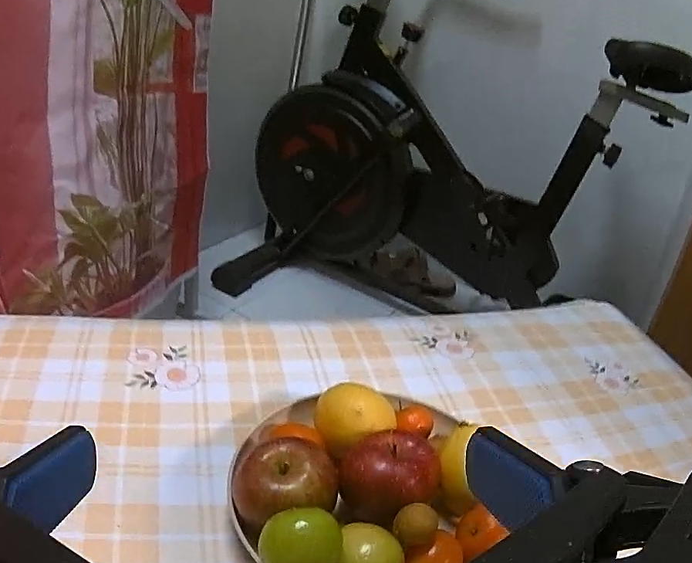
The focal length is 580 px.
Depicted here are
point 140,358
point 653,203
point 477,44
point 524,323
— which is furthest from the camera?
point 477,44

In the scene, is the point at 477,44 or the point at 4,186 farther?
the point at 477,44

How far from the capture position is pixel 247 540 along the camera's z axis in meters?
0.313

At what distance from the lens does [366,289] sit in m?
1.630

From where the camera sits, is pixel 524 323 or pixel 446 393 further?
pixel 524 323

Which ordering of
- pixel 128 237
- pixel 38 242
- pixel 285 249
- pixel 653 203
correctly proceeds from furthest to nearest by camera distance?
pixel 285 249 → pixel 653 203 → pixel 128 237 → pixel 38 242

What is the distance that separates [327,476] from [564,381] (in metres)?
0.313

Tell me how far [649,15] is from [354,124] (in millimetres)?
811

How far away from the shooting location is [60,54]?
672 millimetres

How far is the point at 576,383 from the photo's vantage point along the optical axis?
0.542 m

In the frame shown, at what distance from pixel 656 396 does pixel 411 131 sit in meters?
0.945

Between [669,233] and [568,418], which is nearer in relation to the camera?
[568,418]

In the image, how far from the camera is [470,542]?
1.069ft

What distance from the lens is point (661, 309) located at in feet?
2.855

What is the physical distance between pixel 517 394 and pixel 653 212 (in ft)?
3.534

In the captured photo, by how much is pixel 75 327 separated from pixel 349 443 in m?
0.295

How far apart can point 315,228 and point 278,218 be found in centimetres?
12.5

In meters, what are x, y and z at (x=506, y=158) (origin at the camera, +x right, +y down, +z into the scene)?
(0.440, -0.331, 1.508)

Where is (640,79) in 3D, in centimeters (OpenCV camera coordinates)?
(59.1, -39.4, 98.7)

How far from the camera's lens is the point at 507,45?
4.583 ft

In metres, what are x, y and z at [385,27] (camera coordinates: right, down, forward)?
(0.109, -0.626, 1.334)

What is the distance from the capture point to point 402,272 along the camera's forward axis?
5.338 feet

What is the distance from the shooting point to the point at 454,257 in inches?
55.39
